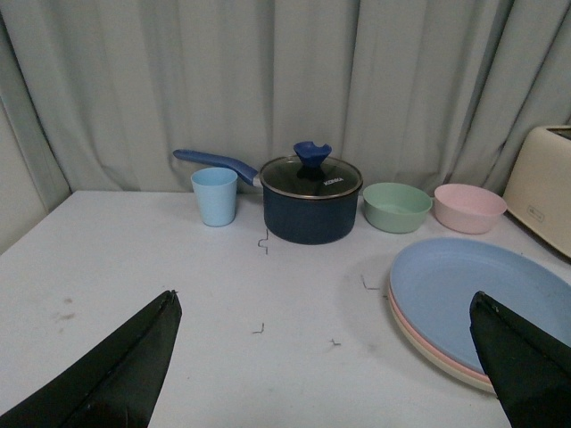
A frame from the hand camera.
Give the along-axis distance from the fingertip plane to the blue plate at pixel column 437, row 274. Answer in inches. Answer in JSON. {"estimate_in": 12.2}
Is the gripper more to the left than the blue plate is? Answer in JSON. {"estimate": true}
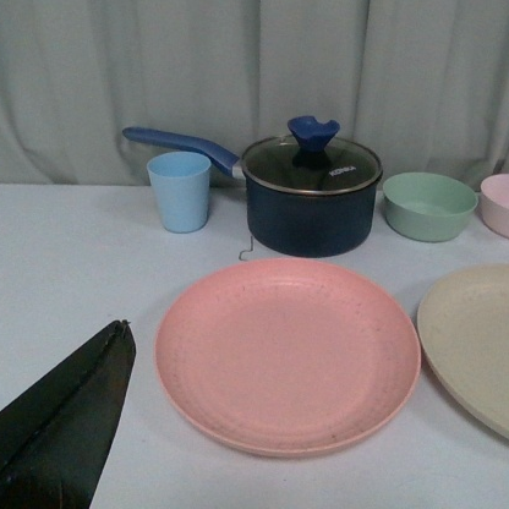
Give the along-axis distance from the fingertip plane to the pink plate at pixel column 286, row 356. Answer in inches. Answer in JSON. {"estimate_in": 9.7}
